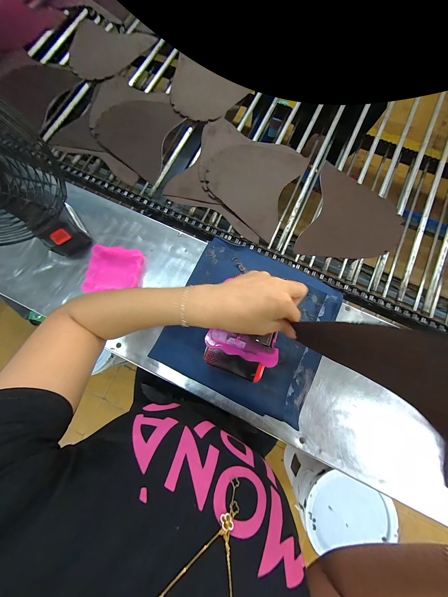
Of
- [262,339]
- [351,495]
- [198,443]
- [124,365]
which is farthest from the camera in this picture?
[124,365]

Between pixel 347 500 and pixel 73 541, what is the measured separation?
92.0 centimetres

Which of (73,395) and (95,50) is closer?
(73,395)

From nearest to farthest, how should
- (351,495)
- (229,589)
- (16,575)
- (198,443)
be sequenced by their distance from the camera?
(16,575) → (229,589) → (198,443) → (351,495)

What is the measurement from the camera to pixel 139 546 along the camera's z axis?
5.56 inches

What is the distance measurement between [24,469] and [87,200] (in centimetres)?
52.8

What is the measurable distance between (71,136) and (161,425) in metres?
0.74

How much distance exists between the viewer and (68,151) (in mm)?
542

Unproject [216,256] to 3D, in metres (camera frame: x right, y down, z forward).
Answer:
(-0.016, -0.092, 0.450)

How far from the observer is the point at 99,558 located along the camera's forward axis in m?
0.13

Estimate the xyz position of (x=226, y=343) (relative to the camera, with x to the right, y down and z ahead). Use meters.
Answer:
(0.004, 0.063, 0.294)

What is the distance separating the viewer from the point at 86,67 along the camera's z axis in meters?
0.60

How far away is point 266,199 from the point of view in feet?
1.64

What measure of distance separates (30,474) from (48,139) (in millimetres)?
755

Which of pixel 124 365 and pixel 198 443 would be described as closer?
pixel 198 443

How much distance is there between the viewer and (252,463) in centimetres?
23.9

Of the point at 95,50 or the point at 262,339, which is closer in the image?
the point at 262,339

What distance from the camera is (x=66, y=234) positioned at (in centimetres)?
41.8

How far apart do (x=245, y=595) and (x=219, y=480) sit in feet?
0.23

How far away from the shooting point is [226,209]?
497 mm

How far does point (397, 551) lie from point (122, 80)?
1139mm

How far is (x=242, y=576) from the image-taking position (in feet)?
0.51

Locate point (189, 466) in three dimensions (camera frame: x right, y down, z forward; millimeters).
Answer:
(-34, 165, 203)
